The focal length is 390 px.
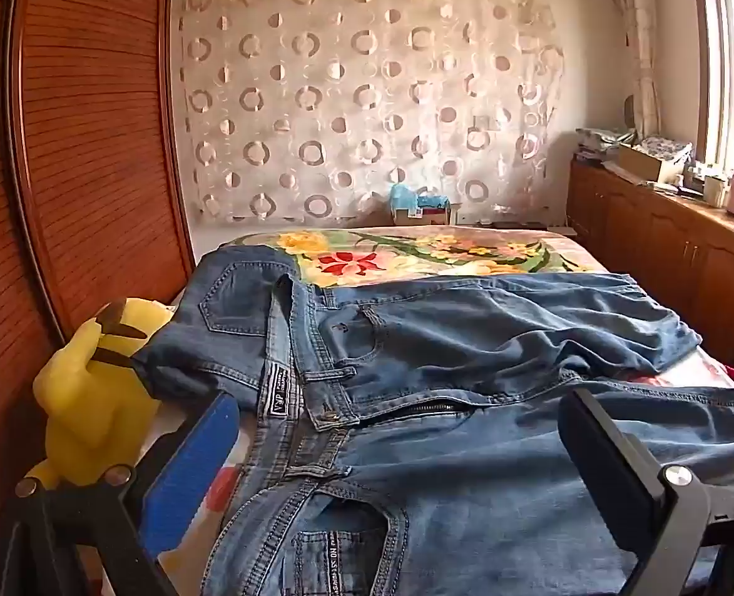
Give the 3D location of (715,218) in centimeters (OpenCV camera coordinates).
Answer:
(131.1, -29.6, 99.5)

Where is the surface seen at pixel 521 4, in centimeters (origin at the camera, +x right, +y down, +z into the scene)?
(82.1, -163.5, 155.7)

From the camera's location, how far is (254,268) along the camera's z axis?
1.625 feet

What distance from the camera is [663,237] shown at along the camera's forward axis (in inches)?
51.49

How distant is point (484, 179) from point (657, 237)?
1.021 meters

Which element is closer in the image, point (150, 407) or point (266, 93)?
point (150, 407)

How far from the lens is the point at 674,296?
4.164 feet

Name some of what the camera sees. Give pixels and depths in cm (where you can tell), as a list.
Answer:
- low cabinet (720, 256): 97.5 cm
- wooden wardrobe (62, 149)
- yellow plush toy (87, 393): 43.9 cm
- floral blanket (438, 252): 134.2 cm

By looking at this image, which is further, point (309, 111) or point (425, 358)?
point (309, 111)

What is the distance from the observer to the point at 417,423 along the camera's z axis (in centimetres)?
31.0

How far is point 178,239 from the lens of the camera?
1219 millimetres

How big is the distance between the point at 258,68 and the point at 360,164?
79.5 cm

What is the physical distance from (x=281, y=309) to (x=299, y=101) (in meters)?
1.786

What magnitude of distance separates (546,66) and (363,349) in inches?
83.89

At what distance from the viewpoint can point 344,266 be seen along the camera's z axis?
127.2cm

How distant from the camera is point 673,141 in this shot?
143.8 cm

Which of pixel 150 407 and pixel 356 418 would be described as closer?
pixel 356 418

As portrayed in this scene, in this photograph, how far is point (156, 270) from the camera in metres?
1.076
